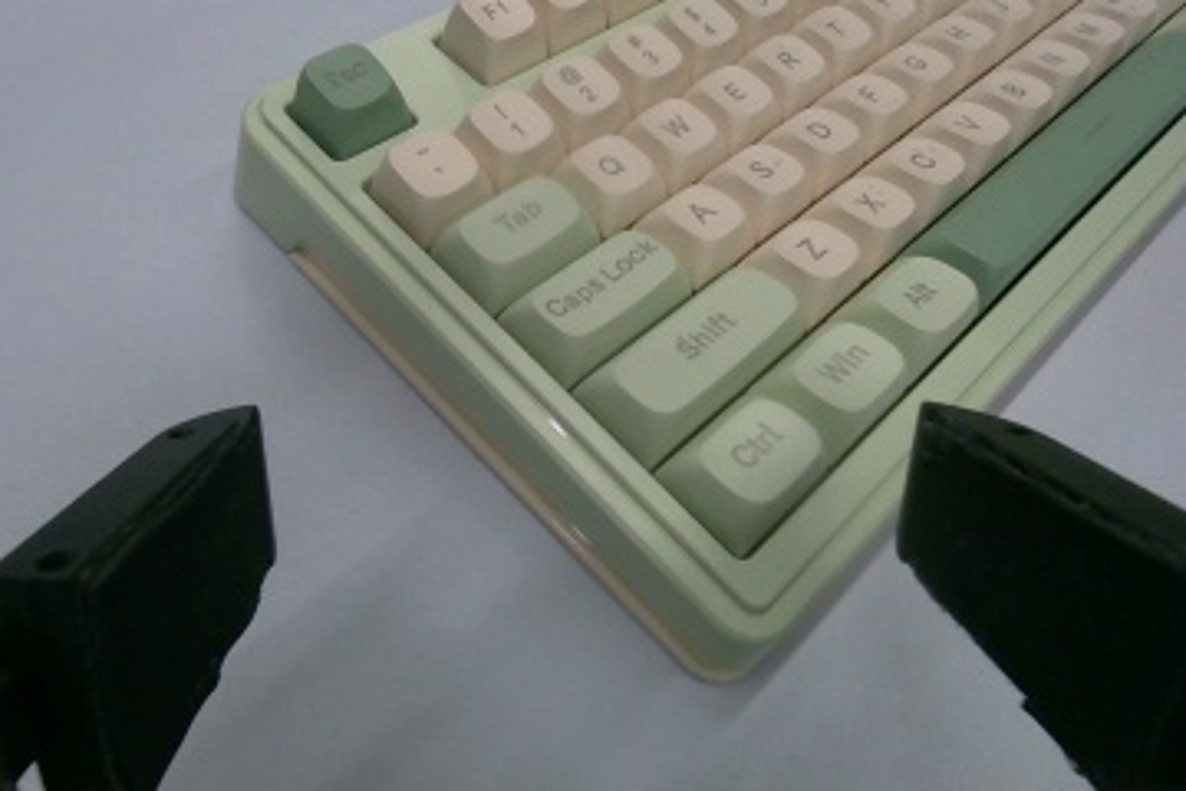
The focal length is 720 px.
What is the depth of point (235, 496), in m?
0.081
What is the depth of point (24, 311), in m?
0.153
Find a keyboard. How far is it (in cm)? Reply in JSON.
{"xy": [696, 229], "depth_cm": 12.9}
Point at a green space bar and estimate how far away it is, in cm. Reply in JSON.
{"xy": [1013, 215], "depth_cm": 13.8}
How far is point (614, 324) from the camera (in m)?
0.119
